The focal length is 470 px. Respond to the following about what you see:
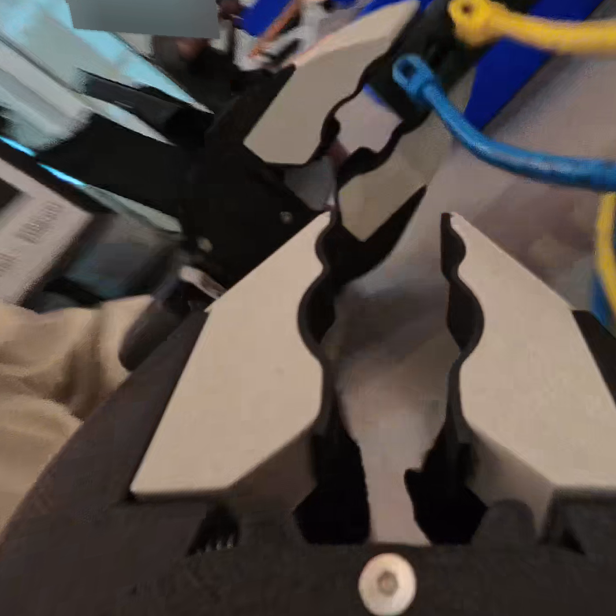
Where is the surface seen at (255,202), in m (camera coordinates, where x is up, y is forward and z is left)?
(0.049, 0.215, 0.021)

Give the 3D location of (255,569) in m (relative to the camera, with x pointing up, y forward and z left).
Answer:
(-0.028, 0.056, 0.005)

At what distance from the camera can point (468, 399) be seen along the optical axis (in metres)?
0.07

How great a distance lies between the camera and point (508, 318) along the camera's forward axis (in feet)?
0.28

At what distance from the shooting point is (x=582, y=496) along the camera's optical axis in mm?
59

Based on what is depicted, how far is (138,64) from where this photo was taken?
4823mm

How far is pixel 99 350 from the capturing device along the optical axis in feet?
1.30

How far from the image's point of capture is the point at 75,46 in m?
4.74

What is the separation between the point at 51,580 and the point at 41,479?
0.02 m

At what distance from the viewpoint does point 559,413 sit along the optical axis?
0.07m

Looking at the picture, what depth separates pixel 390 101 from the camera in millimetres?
174

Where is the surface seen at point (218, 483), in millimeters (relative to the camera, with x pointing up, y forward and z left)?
(-23, 69, 11)

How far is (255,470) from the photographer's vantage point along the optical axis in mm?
70
